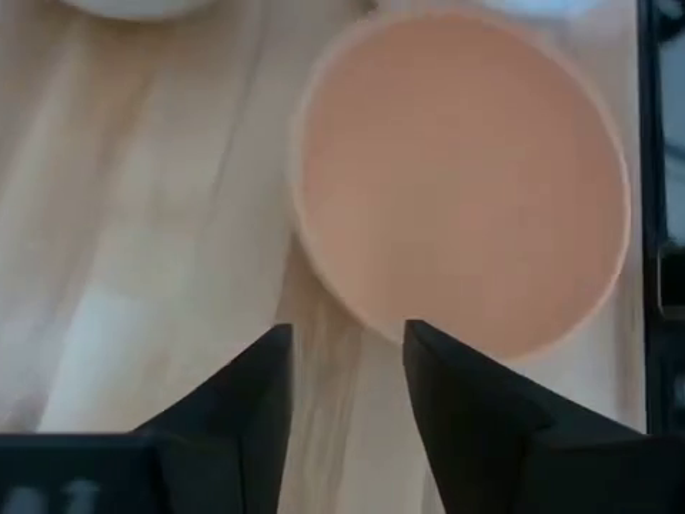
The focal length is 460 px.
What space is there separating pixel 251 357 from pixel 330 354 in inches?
5.78

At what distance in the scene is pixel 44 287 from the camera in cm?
18.9

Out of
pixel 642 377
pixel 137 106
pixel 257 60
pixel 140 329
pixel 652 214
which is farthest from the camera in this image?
pixel 652 214

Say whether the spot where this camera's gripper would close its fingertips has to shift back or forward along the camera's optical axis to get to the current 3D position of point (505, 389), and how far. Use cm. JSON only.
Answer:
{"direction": "back", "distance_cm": 3.7}

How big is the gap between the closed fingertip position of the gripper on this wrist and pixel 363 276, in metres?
0.120

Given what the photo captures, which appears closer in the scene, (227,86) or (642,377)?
(227,86)

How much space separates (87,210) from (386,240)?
144 millimetres

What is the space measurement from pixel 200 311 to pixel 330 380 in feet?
0.231

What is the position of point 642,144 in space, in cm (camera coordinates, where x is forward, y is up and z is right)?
(34.2, 7.9, 21.0)

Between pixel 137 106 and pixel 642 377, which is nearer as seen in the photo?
pixel 137 106

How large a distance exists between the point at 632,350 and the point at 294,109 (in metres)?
0.248

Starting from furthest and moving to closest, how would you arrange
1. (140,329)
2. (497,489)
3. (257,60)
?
(257,60)
(140,329)
(497,489)

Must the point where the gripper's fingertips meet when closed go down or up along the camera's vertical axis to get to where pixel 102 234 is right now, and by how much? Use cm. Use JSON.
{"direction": "up", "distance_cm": 3.0}

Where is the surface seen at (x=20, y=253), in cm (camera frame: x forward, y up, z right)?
(18.9, 0.2, -14.0)

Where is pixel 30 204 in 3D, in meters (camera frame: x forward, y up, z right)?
(0.195, 0.023, -0.140)

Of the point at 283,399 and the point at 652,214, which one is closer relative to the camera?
the point at 283,399

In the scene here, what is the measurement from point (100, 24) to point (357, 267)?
0.589ft

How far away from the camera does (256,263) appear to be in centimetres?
22.5

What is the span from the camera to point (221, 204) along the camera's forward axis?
0.739 ft

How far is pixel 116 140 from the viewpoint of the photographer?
0.214 metres

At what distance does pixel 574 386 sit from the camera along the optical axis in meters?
0.274

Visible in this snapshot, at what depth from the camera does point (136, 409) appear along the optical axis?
0.627ft

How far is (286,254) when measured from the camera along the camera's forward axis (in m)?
0.231

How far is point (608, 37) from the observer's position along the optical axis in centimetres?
35.9

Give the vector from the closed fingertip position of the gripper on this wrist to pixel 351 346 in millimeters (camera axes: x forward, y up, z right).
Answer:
(122, -24, 3)

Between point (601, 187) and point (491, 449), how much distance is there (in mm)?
215

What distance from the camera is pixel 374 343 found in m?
0.236
